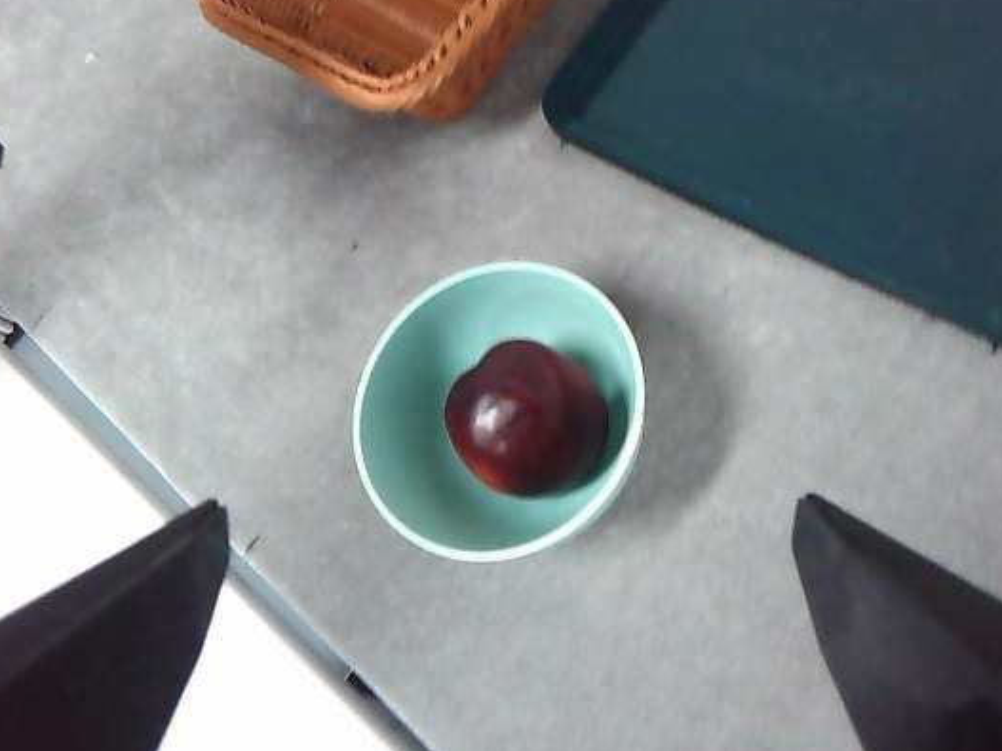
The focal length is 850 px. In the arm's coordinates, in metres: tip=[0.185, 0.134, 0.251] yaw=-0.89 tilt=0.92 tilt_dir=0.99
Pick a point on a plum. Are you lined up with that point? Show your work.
Plum: at (520, 417)
Going straight down, the gripper lands at: (747, 679)
Offset right in the picture ≈ -0.063 m
Offset up in the picture ≈ 0.086 m
Picture right, in the arm's axes = (cos(yaw), sin(yaw)) = (cos(-0.89), sin(-0.89)) = (0.629, -0.777)
Picture up, in the arm's axes = (-sin(yaw), cos(yaw)) = (0.777, 0.629)
Move = offset right × picture right + offset up × picture up = -0.063 × (0.629, -0.777) + 0.086 × (0.777, 0.629) = (0.027, 0.103) m
New position = tip + move = (0.185, 0.134) + (0.027, 0.103) = (0.212, 0.237) m
Length of the move = √(0.027² + 0.103²) = 0.106 m
Lined up (within 0.02 m)? 0.106 ≥ 0.02, so no
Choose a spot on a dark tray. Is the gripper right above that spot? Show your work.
Dark tray: at (839, 94)
Going straight down, the gripper lands at: (747, 679)
Offset right in the picture ≈ 0.072 m
Offset up in the picture ≈ 0.240 m
Picture right, in the arm's axes = (cos(yaw), sin(yaw)) = (cos(-0.89), sin(-0.89)) = (0.629, -0.777)
Picture up, in the arm's axes = (-sin(yaw), cos(yaw)) = (0.777, 0.629)
Move = offset right × picture right + offset up × picture up = 0.072 × (0.629, -0.777) + 0.240 × (0.777, 0.629) = (0.232, 0.095) m
New position = tip + move = (0.185, 0.134) + (0.232, 0.095) = (0.417, 0.229) m
Length of the move = √(0.232² + 0.095²) = 0.251 m
Lined up (within 0.02 m)? 0.251 ≥ 0.02, so no
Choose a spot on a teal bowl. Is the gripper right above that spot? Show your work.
Teal bowl: at (392, 438)
Going straight down, the gripper lands at: (747, 679)
Offset right in the picture ≈ -0.132 m
Offset up in the picture ≈ 0.096 m
Picture right, in the arm's axes = (cos(yaw), sin(yaw)) = (cos(-0.89), sin(-0.89)) = (0.629, -0.777)
Picture up, in the arm's axes = (-sin(yaw), cos(yaw)) = (0.777, 0.629)
Move = offset right × picture right + offset up × picture up = -0.132 × (0.629, -0.777) + 0.096 × (0.777, 0.629) = (-0.008, 0.163) m
New position = tip + move = (0.185, 0.134) + (-0.008, 0.163) = (0.177, 0.297) m
Length of the move = √((-0.008)² + 0.163²) = 0.163 m
Lined up (within 0.02 m)? 0.163 ≥ 0.02, so no
